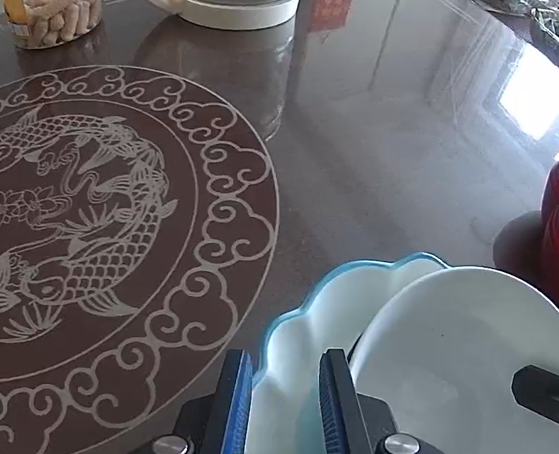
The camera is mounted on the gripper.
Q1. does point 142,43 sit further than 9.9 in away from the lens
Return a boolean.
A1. true

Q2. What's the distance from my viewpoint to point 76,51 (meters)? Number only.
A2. 0.380

